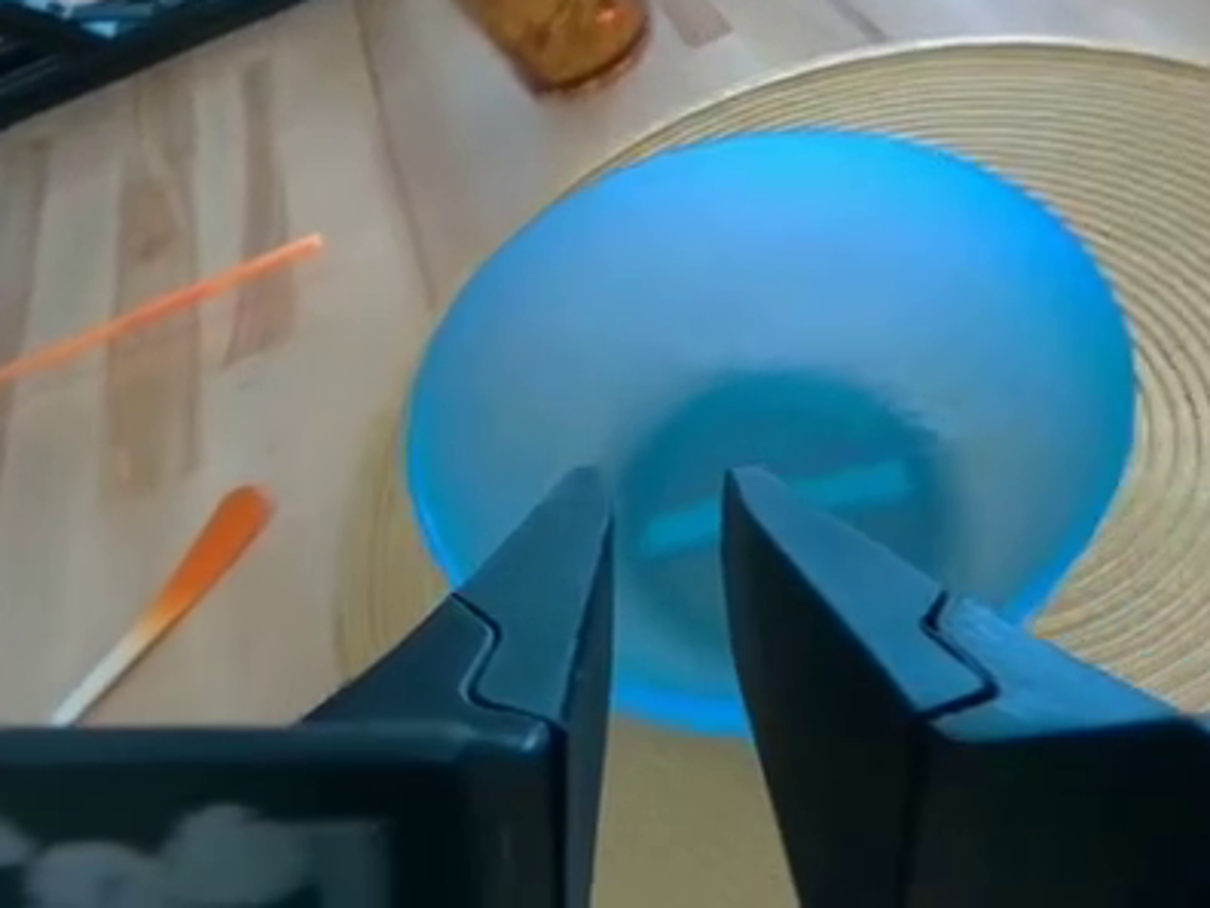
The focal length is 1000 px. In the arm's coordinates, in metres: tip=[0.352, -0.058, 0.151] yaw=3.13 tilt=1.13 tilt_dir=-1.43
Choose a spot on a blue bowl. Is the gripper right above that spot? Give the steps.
Blue bowl: pixel (780, 423)
Where the gripper would land: (862, 900)
Gap right in the image ≈ -0.002 m
Gap up in the image ≈ 0.134 m
Image right, in the arm's axes = (cos(yaw), sin(yaw)) = (cos(3.13), sin(3.13)) = (-1.000, 0.012)
Image up, in the arm's axes = (-sin(yaw), cos(yaw)) = (-0.012, -1.000)
Move = gap right × image right + gap up × image up = -0.002 × (-1.000, 0.012) + 0.134 × (-0.012, -1.000) = (0.000, -0.134) m
Target = tip + move = (0.352, -0.058) + (0.000, -0.134) = (0.352, -0.192) m
Distance to move = √(0.000² + (-0.134)²) = 0.134 m
Lined up (within 0.02 m)? 0.134 ≥ 0.02, so no
